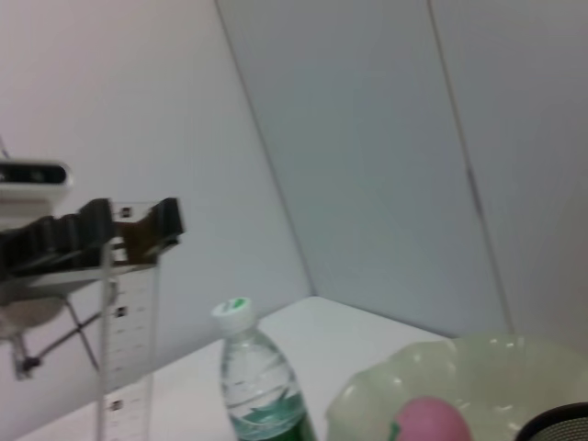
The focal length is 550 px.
Pixel (x=344, y=358) and pixel (x=511, y=240) differ in depth, and the closer of them is pixel (x=511, y=240).
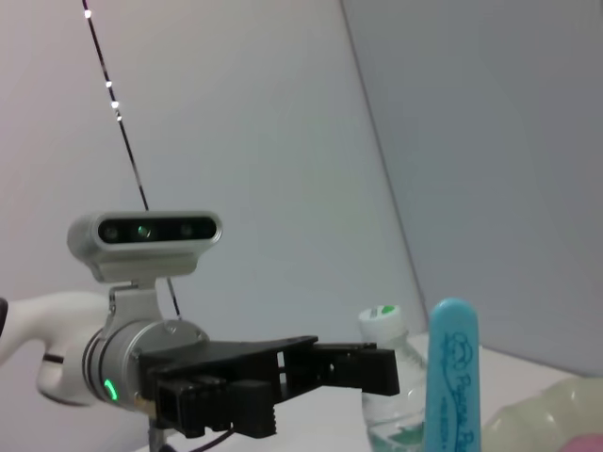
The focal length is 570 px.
Pixel (x=578, y=125) and pixel (x=431, y=74) differ in depth, and the closer of them is pixel (x=578, y=125).
